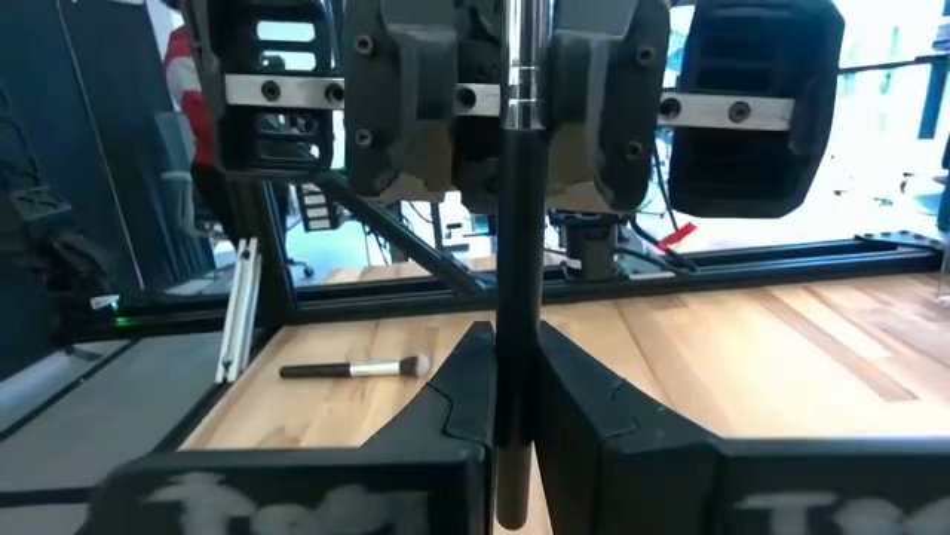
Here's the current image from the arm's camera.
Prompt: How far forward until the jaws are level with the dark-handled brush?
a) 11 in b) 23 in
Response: a) 11 in

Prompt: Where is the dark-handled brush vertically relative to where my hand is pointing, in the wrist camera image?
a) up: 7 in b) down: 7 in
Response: b) down: 7 in

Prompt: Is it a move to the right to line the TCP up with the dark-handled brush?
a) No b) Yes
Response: a) No

